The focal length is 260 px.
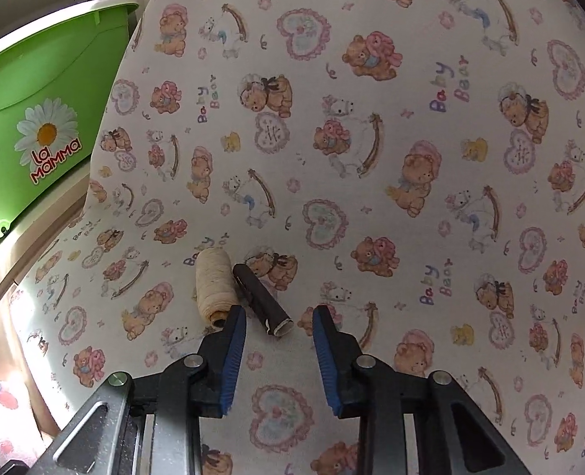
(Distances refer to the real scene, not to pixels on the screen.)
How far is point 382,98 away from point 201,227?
0.168 m

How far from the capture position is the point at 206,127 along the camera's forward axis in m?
0.181

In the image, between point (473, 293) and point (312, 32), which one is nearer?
point (312, 32)

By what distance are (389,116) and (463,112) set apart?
0.047 meters

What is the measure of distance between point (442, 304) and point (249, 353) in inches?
4.86

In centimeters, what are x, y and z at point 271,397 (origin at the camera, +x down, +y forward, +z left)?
(8.0, 11.1, 1.0)

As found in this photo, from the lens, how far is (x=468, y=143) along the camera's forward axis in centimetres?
12.0

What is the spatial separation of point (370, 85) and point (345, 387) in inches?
5.82

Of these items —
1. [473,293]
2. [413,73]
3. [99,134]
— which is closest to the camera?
[413,73]

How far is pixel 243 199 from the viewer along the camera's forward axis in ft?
0.657

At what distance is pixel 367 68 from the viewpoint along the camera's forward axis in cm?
11.9

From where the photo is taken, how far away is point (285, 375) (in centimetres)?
12.0

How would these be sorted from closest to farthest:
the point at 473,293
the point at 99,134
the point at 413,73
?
the point at 413,73 → the point at 473,293 → the point at 99,134

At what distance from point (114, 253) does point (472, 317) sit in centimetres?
28.6

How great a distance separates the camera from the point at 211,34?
0.448 ft

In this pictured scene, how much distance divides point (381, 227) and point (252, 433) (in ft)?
0.481

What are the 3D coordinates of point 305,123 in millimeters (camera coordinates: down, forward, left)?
(-73, 153, -9)

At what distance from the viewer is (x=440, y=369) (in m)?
0.113

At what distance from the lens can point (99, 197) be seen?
25.6 cm

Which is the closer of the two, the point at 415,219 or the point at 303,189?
the point at 415,219

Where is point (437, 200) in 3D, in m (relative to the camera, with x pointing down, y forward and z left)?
(-0.024, 0.145, -0.093)

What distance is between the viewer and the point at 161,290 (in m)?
0.162

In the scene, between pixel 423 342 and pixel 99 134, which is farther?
pixel 99 134
